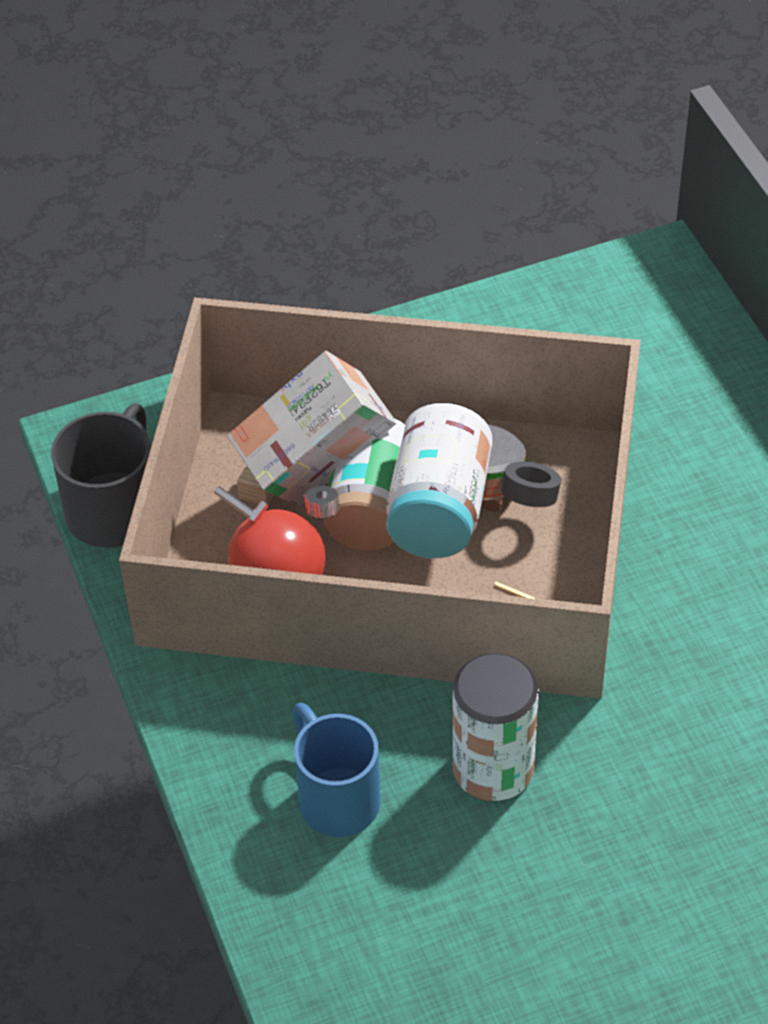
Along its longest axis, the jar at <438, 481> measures 13 cm.
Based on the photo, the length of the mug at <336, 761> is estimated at 10 cm.
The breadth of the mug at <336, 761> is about 6 cm.
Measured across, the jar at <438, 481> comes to 7 cm.
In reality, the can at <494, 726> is 6 cm wide.
